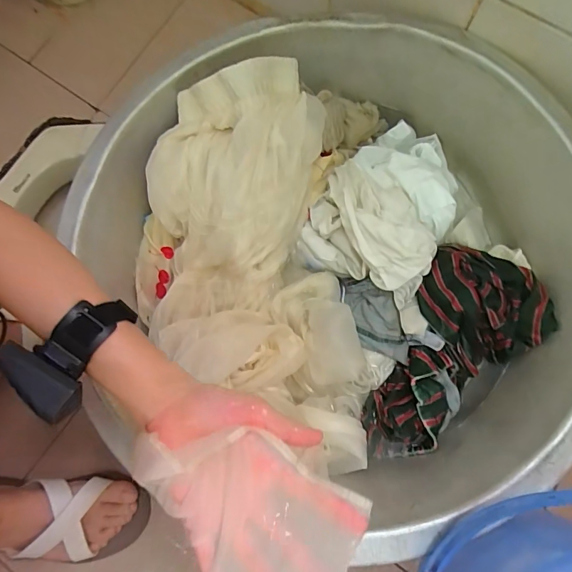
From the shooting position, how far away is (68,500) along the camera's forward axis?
0.508 m

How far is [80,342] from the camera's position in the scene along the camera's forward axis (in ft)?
1.032

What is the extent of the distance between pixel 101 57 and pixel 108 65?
0.073ft

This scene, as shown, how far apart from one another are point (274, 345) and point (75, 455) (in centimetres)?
32.3

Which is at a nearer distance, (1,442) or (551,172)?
(551,172)

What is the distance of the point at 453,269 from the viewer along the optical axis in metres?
0.535

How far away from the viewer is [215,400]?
328 mm

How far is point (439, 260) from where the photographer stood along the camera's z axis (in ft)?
1.791

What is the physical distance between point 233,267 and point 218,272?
0.040 meters

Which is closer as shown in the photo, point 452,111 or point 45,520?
point 45,520

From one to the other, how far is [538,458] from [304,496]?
25.7cm

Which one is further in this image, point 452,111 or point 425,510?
point 452,111

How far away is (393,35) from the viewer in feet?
1.730

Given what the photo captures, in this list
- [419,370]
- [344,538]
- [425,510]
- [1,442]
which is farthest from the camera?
[1,442]

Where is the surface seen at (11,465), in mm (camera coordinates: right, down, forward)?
(-380, 249, 561)

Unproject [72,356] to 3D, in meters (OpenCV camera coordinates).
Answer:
(-0.172, 0.057, 0.325)

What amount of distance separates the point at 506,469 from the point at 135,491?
448mm

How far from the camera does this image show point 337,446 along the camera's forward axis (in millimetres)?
487

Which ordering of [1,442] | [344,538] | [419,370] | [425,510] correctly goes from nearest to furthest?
[344,538] → [425,510] → [419,370] → [1,442]

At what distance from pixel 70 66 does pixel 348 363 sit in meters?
0.709

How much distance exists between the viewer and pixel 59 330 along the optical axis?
320mm

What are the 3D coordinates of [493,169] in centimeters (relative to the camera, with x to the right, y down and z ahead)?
(29.8, -16.7, 58.2)

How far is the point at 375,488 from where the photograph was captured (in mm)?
466
